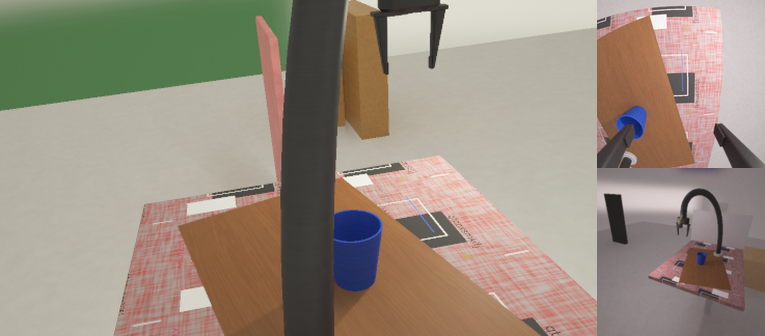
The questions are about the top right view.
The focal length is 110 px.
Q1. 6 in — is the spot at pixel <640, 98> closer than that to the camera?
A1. No.

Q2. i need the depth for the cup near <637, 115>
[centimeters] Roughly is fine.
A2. 29 cm from the camera.

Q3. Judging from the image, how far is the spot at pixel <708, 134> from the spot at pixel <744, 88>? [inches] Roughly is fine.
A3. I get 44 in.

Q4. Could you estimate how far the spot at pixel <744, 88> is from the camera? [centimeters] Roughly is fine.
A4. The camera is 127 cm from the spot at pixel <744, 88>.

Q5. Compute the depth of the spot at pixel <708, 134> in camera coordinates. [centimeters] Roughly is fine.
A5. It's roughly 40 cm from the lens.

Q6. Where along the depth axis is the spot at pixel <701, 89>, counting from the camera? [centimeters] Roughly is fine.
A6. 36 cm.

